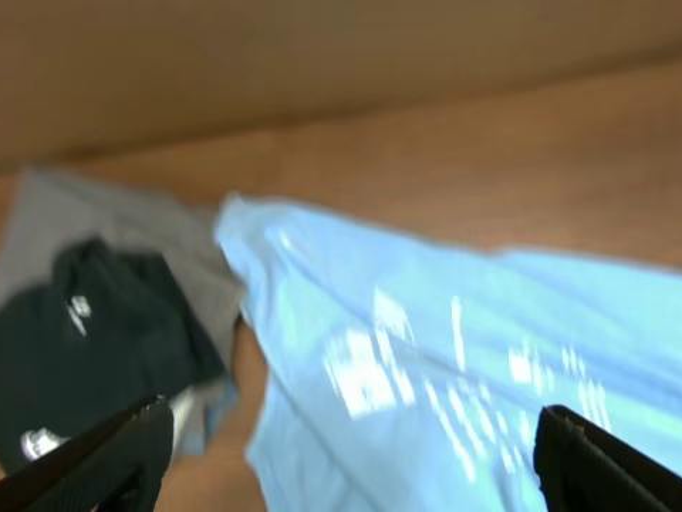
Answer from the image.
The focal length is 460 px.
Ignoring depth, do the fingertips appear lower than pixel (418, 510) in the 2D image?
No.
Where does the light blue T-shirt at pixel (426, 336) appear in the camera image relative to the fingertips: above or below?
Above.
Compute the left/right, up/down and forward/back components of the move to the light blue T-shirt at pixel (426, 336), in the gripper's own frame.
7.5 centimetres to the right / 22.3 centimetres down / 33.9 centimetres forward.
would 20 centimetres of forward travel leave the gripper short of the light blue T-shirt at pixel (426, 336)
Yes.
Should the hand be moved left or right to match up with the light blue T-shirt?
Right.
